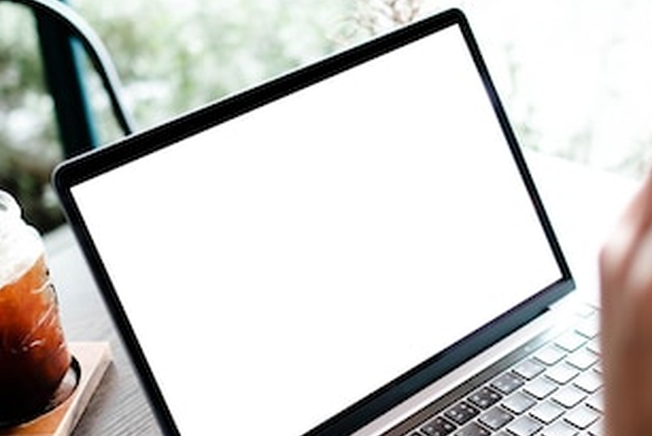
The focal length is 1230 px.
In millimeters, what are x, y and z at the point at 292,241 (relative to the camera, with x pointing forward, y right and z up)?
(955, -26, -18)

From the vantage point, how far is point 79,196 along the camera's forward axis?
868 mm

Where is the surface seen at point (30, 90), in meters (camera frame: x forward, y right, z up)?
(2.71, -0.63, 0.27)

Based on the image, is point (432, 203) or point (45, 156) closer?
point (432, 203)

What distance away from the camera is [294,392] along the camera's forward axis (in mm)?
933

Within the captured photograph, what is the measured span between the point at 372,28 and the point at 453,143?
357 millimetres

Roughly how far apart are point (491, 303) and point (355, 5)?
50cm

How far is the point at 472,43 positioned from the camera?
1.07 m

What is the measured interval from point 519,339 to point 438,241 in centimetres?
11

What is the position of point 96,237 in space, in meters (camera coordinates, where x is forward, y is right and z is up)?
(0.87, -0.16, -0.01)

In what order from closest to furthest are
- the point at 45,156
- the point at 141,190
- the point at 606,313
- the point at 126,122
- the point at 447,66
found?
1. the point at 606,313
2. the point at 141,190
3. the point at 447,66
4. the point at 126,122
5. the point at 45,156

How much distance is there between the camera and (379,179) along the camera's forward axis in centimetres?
101

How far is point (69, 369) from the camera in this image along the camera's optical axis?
3.52ft

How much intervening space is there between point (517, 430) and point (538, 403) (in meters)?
0.04

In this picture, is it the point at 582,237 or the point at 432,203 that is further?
the point at 582,237

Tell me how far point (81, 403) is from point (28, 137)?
181 cm

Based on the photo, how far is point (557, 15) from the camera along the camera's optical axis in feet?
5.84

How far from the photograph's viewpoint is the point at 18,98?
8.96ft

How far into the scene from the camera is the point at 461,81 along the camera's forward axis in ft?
3.49

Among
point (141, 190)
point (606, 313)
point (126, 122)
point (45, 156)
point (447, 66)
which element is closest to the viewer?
point (606, 313)

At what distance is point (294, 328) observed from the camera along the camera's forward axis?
945 millimetres

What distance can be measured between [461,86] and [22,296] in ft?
1.31

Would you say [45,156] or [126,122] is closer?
[126,122]
